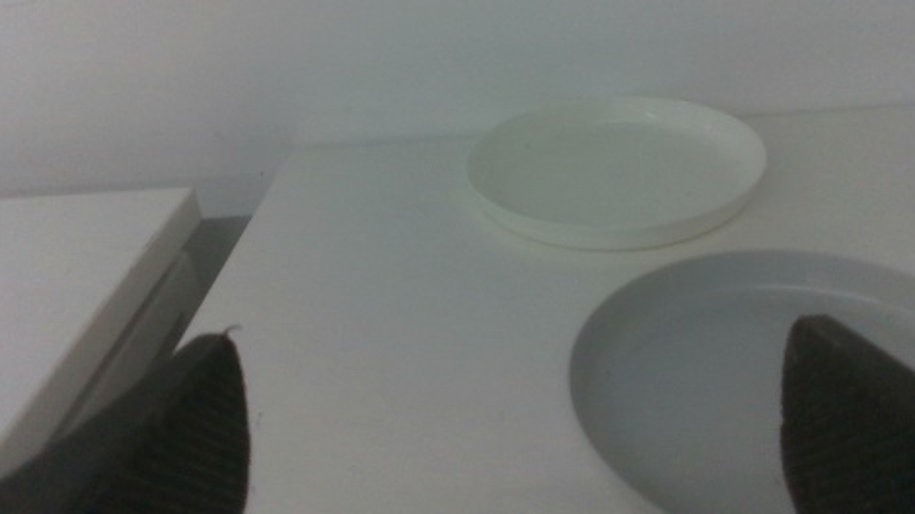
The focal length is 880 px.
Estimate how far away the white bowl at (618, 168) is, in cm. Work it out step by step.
Actual span ≈ 18.6 cm
Opposite edges: (466, 174), (764, 174)
Span in pixels = 764 - 466 = 298 px
Depth = focal length · actual span / span in pixels = 880 · 18.6 / 298 = 54.9 cm
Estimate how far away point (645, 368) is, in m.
0.41
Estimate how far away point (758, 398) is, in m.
0.38
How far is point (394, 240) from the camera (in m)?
0.54
